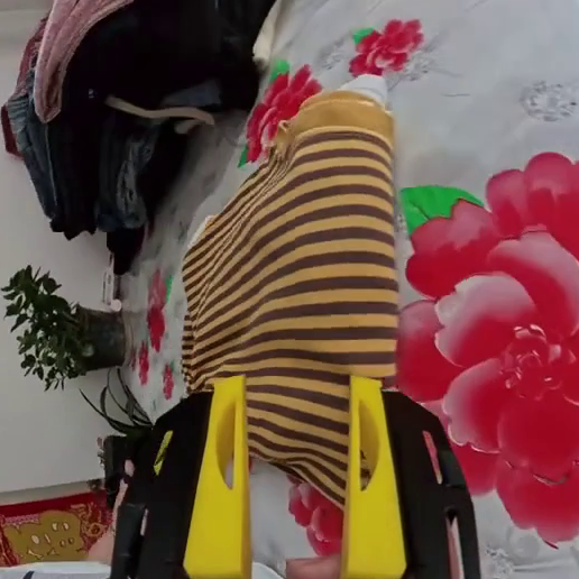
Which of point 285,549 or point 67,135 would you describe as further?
point 67,135

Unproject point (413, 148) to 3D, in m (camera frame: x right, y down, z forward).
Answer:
(0.102, -0.123, 0.252)

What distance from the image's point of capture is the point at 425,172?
241mm

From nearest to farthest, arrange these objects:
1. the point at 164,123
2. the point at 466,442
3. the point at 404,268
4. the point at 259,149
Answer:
1. the point at 466,442
2. the point at 404,268
3. the point at 259,149
4. the point at 164,123

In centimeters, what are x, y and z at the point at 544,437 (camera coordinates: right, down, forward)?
(15.5, 7.4, 13.7)

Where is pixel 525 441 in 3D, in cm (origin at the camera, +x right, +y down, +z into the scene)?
(14.7, 8.0, 14.5)

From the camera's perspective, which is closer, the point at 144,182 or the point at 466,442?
the point at 466,442

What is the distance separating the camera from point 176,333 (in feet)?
2.262

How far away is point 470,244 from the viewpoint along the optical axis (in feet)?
0.675

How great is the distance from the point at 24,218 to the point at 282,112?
1.638 m

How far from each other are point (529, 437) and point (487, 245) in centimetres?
12.6

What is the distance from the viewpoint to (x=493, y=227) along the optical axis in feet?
0.637

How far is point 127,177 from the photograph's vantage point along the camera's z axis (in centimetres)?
76.1

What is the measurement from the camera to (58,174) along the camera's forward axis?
25.76 inches

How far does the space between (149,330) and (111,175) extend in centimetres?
46.9

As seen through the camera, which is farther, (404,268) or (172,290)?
(172,290)

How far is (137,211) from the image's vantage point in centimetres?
90.2

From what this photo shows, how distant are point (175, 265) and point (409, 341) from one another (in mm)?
633

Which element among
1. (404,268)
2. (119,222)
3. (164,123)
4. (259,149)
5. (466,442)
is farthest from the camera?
(119,222)

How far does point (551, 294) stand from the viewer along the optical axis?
0.514ft

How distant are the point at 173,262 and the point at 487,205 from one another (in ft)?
2.282

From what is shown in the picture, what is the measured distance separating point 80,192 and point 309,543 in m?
0.926

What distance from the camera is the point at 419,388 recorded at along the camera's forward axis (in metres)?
0.213
